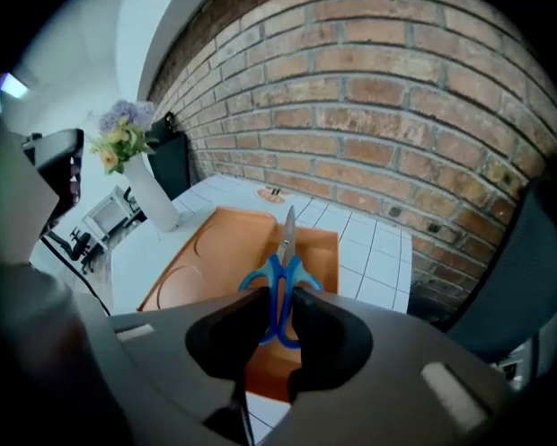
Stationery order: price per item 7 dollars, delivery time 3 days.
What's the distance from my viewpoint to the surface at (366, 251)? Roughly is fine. 245mm.
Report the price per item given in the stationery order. The price per item is 7 dollars.
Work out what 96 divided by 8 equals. 96 divided by 8 equals 12.
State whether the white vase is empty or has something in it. The white vase has flowers in it.
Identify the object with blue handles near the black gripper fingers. It is a pair of scissors.
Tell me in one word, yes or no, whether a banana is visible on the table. No
